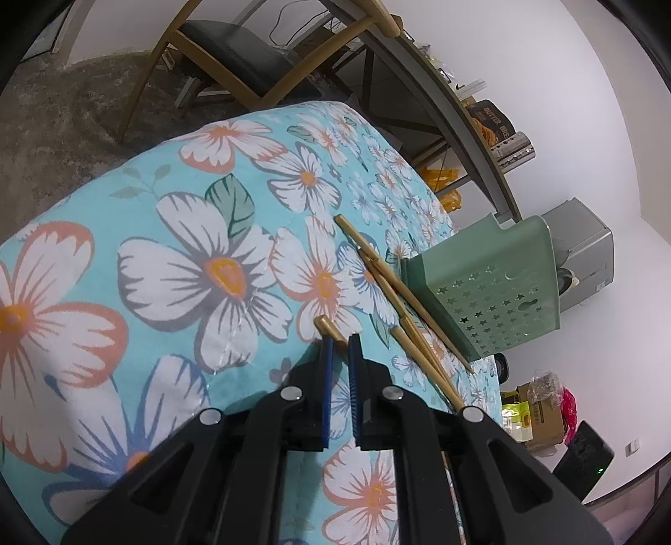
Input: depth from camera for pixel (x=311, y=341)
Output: ~10.8 cm
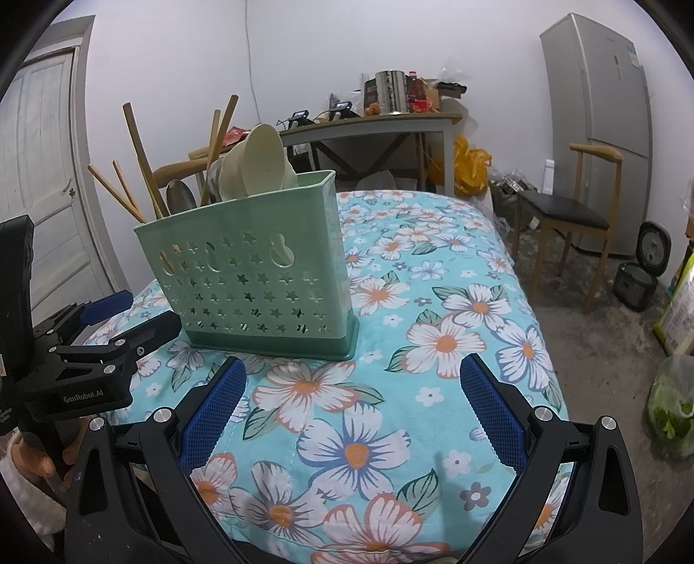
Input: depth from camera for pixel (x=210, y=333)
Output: ~22.6 cm
